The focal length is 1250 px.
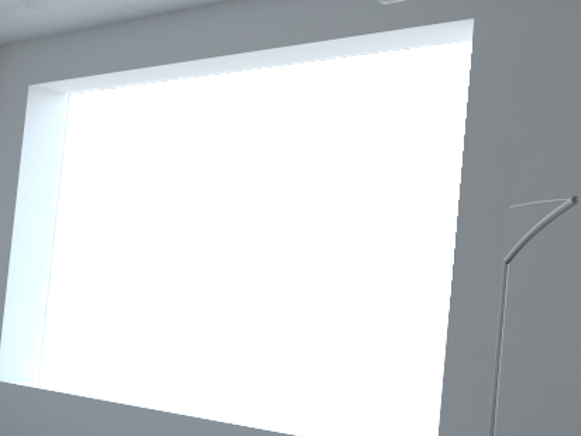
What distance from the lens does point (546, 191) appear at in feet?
19.5

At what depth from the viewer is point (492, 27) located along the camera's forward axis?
633 centimetres

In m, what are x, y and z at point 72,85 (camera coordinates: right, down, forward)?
(-1.64, -1.00, 9.74)

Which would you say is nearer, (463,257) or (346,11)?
(463,257)

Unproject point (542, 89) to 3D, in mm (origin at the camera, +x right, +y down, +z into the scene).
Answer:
(1227, -627, 6033)

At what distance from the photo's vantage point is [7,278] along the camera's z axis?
387 inches

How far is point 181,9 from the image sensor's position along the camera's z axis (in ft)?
27.7

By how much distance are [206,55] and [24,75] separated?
2361 millimetres

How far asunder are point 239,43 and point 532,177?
8.57ft

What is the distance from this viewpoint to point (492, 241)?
20.2 ft

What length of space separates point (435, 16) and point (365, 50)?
2.79 feet

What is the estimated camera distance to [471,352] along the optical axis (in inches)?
243

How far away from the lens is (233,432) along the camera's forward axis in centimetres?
751

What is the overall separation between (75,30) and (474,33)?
3960mm

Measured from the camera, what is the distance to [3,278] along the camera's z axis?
9866 mm

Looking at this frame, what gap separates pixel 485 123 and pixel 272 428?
234 cm

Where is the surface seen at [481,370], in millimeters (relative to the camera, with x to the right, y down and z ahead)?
(942, 752, 6097)

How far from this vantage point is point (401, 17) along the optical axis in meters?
6.86

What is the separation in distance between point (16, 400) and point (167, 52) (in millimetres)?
2893
